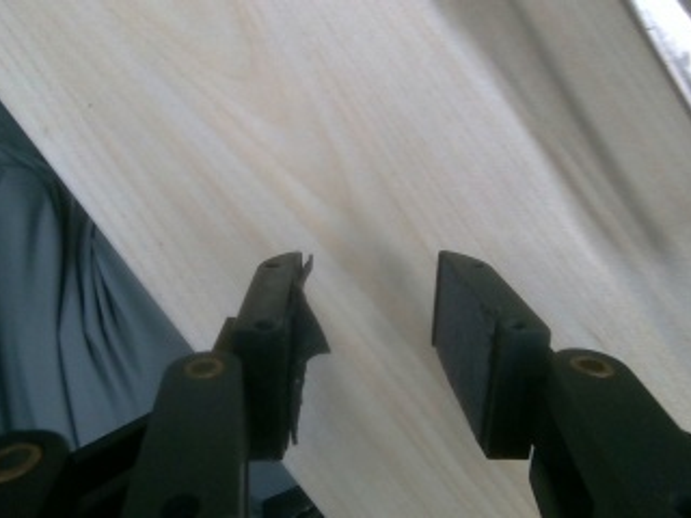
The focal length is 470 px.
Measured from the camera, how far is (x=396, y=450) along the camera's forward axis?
0.454ft

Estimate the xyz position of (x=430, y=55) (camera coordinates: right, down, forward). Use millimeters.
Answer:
(23, -54, 125)

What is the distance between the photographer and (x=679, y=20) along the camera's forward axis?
124mm

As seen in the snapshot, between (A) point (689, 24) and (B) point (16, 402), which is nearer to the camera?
(A) point (689, 24)

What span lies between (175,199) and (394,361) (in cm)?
7.7

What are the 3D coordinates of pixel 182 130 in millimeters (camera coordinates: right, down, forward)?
(-45, -36, 128)

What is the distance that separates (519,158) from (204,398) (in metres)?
0.104

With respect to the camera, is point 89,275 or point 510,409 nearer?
point 510,409

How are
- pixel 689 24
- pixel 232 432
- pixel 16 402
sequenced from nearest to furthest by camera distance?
pixel 232 432
pixel 689 24
pixel 16 402

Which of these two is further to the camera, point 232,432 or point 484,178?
point 484,178

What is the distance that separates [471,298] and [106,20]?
0.121 meters

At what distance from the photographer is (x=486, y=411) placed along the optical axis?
0.248 ft

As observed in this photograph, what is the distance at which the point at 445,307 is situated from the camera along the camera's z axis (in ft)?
0.314

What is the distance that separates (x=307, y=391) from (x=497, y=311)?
0.076 metres

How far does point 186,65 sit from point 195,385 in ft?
0.315

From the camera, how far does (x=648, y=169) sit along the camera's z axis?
0.129 metres

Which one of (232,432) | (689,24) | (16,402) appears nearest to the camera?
(232,432)

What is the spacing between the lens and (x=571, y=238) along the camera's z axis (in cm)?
13.1

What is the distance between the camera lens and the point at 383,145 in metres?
0.128

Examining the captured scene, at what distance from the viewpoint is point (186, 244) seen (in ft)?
0.431

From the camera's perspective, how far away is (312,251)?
0.431 ft

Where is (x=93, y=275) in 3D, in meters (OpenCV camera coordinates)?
(-0.105, 0.007, 0.190)

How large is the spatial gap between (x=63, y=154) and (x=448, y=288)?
0.366 feet
